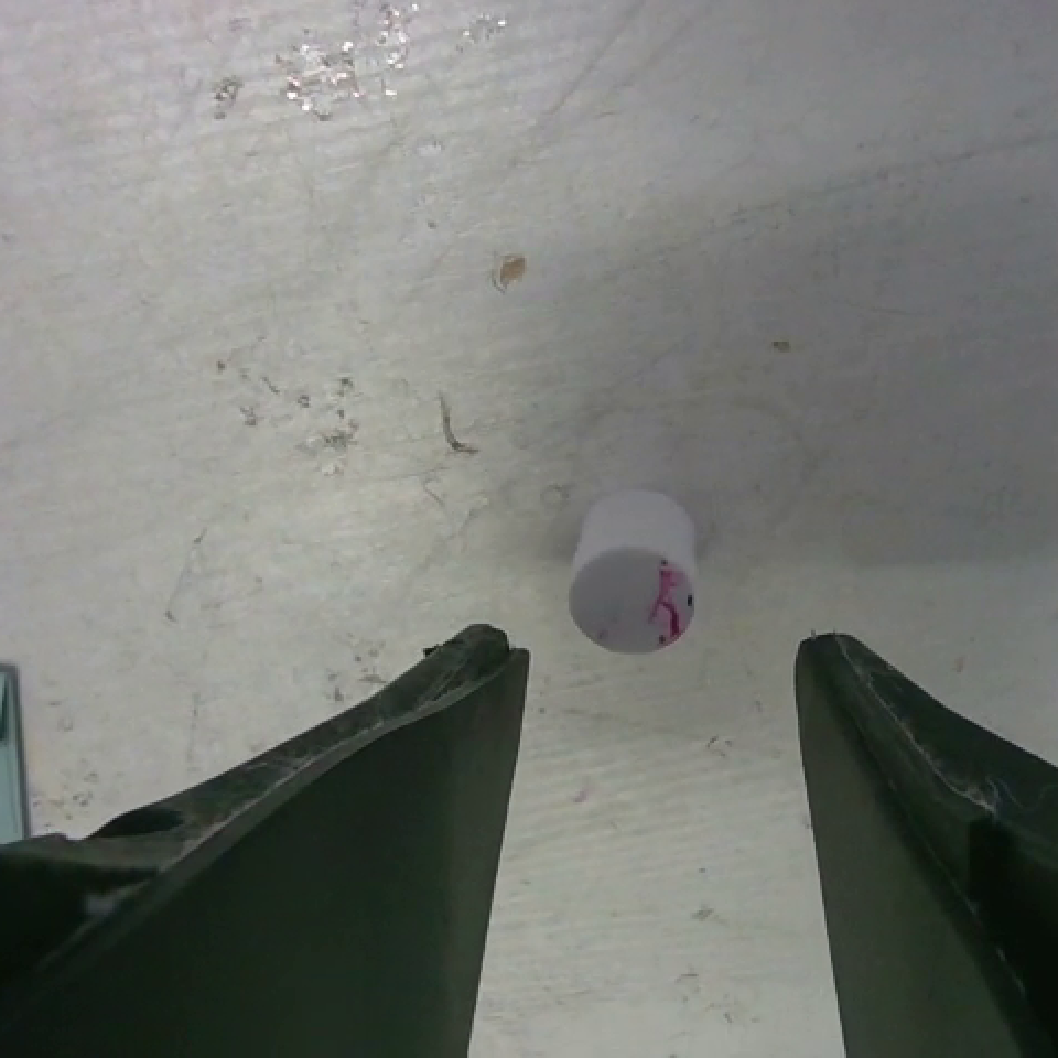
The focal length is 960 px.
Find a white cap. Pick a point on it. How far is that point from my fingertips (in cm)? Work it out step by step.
Where the fingertips would meet: pixel (654, 645), depth ≈ 14.9 cm
White cap: pixel (631, 567), depth ≈ 14.7 cm
Ahead = object depth - fingertip depth = 14.7 - 14.9 = -0.2 cm
Right of the fingertips ≈ -0.4 cm
Down from the fingertips ≈ -1.2 cm
Total distance = √(ahead² + right² + down²) = √((-0.2)² + (-0.4)² + (-1.2)²) = 1.3 cm
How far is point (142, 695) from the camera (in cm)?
18.1
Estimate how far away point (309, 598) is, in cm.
17.1
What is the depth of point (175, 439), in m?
0.158
